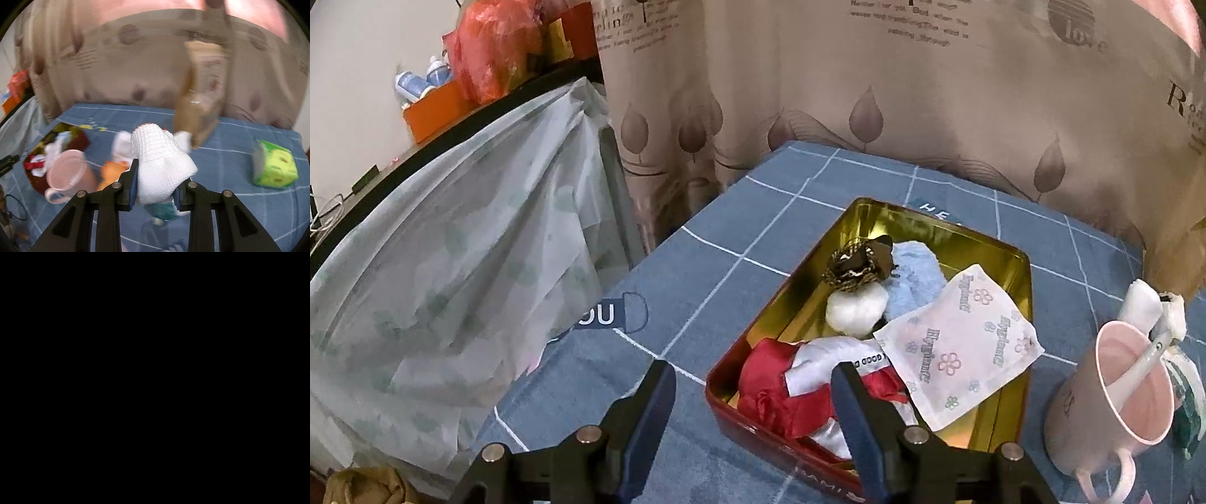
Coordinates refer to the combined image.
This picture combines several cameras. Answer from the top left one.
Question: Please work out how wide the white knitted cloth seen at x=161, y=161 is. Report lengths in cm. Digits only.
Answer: 4.6

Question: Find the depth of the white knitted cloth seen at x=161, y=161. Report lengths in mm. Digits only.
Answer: 100

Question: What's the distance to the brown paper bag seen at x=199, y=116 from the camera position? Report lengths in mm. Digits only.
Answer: 226

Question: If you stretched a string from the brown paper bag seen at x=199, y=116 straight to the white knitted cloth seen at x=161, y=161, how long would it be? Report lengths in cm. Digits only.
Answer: 16.1

